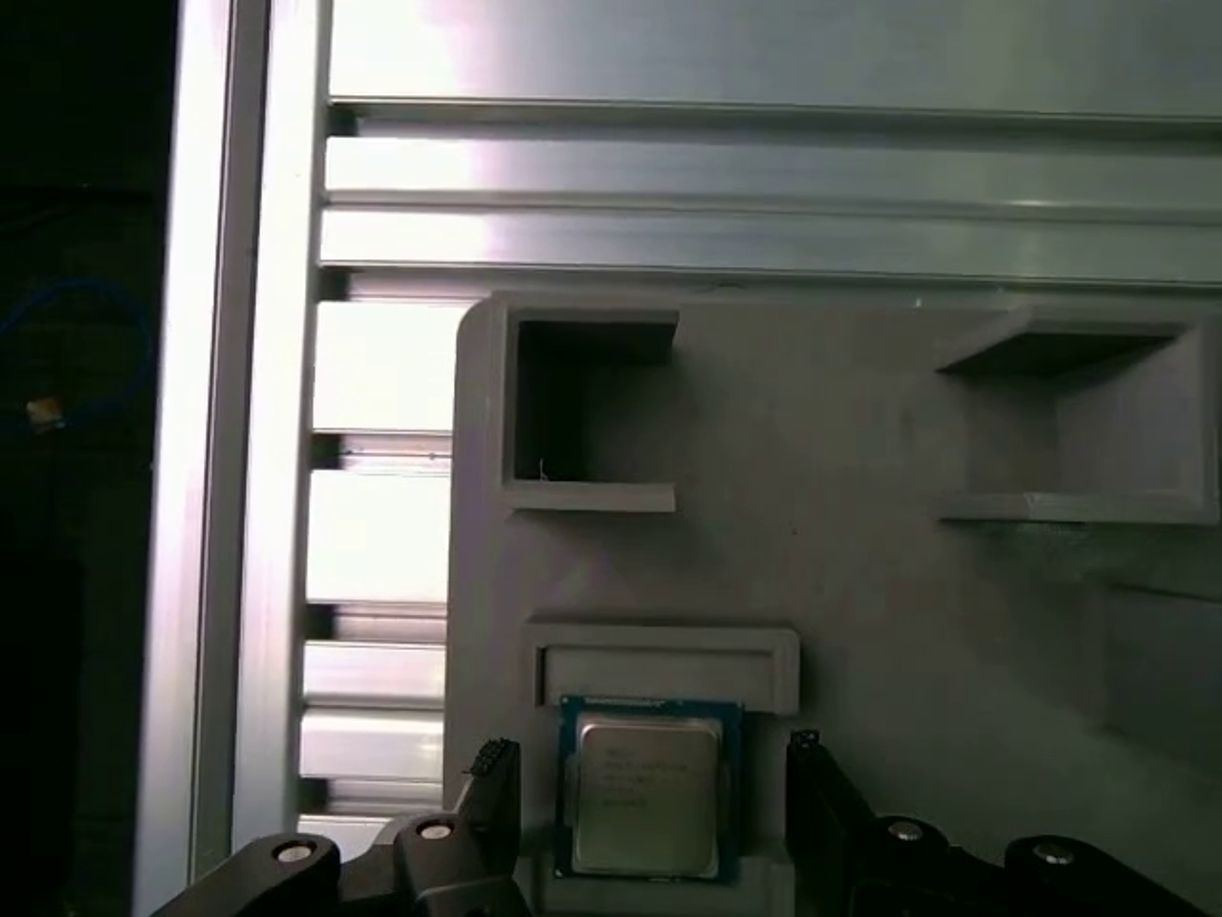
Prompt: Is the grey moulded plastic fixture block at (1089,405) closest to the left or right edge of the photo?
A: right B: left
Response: A

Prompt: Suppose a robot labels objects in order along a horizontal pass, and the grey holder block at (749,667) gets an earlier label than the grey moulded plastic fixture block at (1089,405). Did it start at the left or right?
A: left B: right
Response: A

